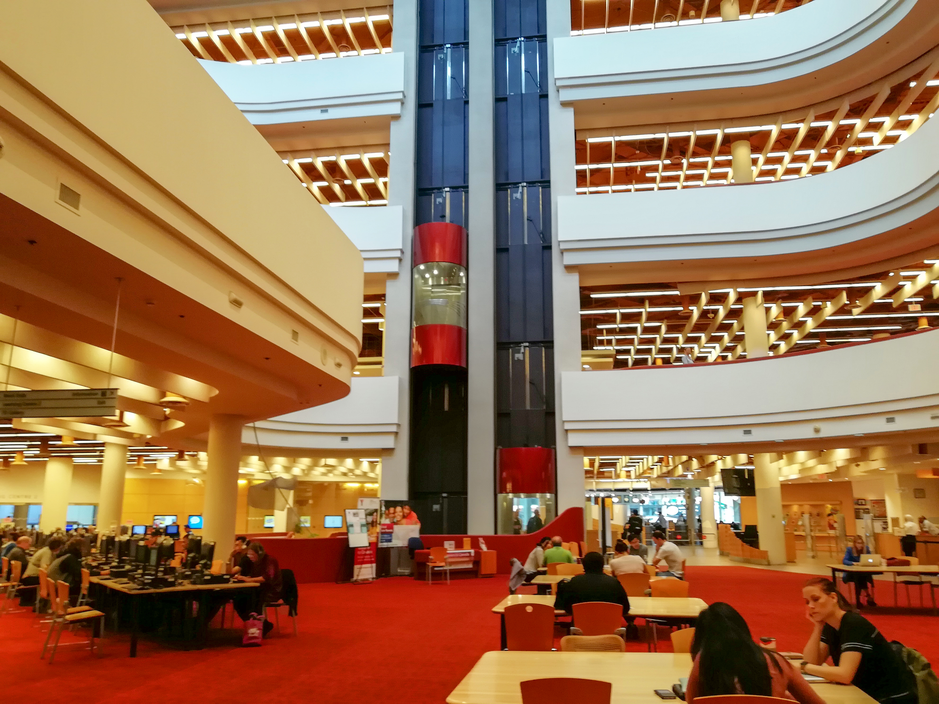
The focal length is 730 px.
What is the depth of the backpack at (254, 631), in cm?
916.1
